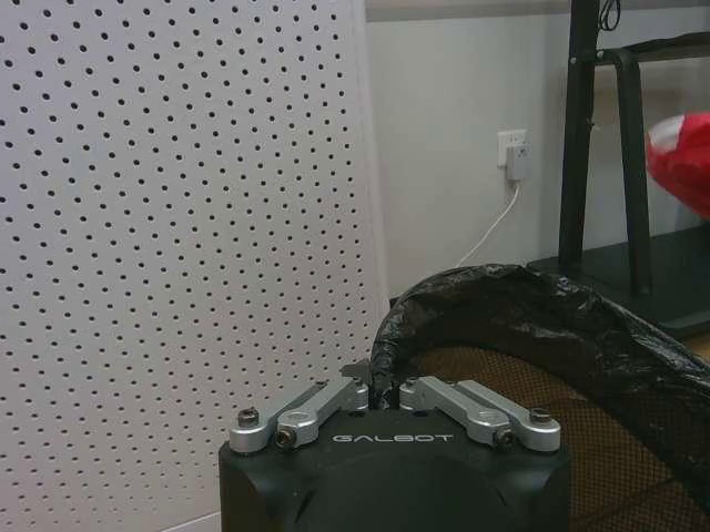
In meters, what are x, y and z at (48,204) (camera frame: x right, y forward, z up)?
(-0.246, 0.346, 0.054)

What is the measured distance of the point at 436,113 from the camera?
39.57 inches

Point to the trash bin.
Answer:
[533, 321]

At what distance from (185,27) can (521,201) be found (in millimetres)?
990

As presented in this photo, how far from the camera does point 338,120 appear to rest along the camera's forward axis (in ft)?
1.33

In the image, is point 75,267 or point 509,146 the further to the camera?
point 509,146

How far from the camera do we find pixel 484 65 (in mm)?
1009

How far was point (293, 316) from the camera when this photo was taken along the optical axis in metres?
0.44

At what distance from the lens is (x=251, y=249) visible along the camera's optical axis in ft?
1.35

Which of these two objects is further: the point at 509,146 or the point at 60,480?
the point at 509,146

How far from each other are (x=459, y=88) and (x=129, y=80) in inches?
32.77

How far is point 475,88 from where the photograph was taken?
1018mm

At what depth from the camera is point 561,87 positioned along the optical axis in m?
1.09

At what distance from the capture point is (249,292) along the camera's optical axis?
42.1 cm

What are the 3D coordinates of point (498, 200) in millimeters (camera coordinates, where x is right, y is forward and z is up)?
(370, 1124, 187)

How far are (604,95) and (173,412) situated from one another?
1.25m

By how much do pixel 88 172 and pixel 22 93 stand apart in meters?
0.07
